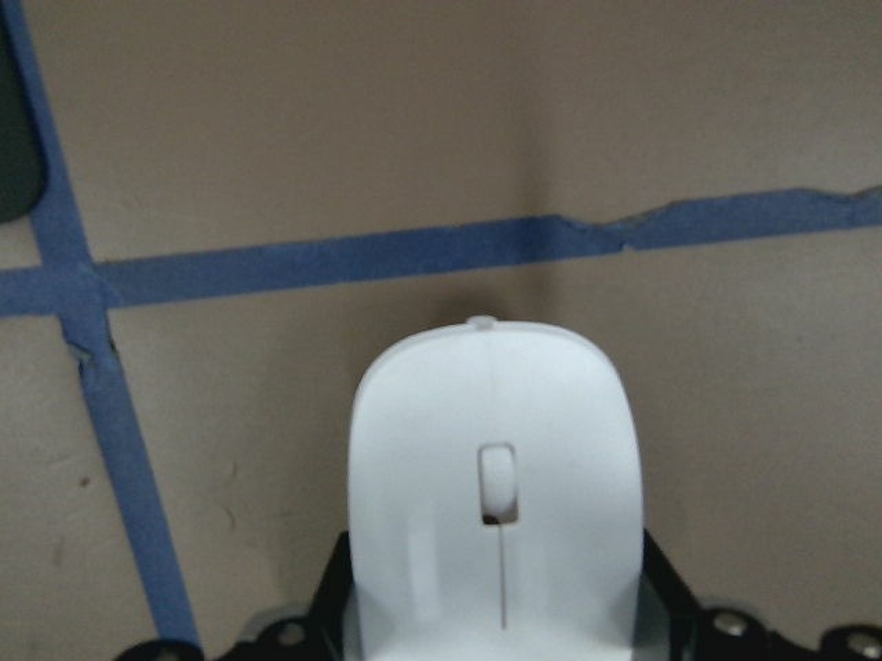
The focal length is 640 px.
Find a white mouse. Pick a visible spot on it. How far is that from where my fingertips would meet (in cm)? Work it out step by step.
Where the fingertips would meet: pixel (490, 561), depth ≈ 16.0 cm
White mouse: pixel (498, 499), depth ≈ 12.6 cm
Ahead = object depth - fingertip depth = 12.6 - 16.0 = -3.4 cm
Right of the fingertips ≈ -0.1 cm
Down from the fingertips ≈ -2.5 cm
Total distance = √(ahead² + right² + down²) = √((-3.4)² + (-0.1)² + (-2.5)²) = 4.2 cm
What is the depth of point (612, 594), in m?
0.13
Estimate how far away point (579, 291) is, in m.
0.14
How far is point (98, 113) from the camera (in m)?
0.12
